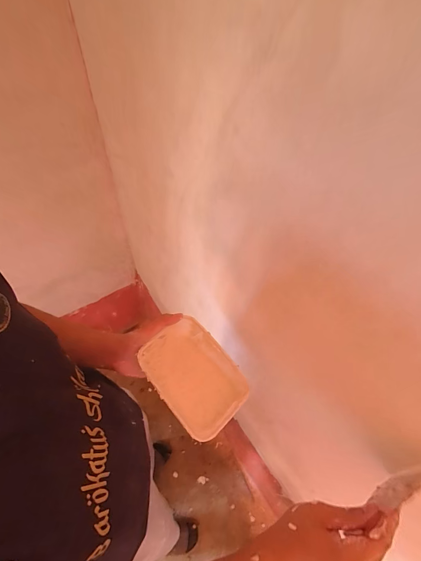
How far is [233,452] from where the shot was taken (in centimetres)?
122.2

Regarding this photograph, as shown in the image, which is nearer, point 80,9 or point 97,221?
point 80,9

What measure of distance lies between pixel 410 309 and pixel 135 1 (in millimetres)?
555

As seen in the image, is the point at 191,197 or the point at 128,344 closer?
the point at 128,344

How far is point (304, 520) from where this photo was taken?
0.297 metres

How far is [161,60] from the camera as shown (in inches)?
19.38

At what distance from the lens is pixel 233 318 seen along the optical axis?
2.029ft

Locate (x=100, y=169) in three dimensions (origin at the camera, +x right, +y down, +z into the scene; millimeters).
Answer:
(-324, -313, 849)

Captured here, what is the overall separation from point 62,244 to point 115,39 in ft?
1.885

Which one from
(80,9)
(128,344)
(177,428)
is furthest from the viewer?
(177,428)

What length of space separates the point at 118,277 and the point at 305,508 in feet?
3.658

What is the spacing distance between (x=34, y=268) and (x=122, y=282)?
1.318 feet

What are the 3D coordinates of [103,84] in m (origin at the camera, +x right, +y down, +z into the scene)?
(-0.248, -0.438, 0.693)

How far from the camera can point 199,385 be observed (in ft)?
1.493

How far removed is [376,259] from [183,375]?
1.072 feet

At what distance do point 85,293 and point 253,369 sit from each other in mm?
833

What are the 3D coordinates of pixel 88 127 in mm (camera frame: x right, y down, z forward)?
(-336, -405, 809)

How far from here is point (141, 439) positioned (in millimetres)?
426

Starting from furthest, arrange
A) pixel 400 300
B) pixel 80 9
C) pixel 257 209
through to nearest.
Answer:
pixel 80 9, pixel 257 209, pixel 400 300

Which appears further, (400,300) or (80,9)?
(80,9)

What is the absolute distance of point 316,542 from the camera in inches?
10.83

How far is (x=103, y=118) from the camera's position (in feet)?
2.485

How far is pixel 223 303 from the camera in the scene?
638mm
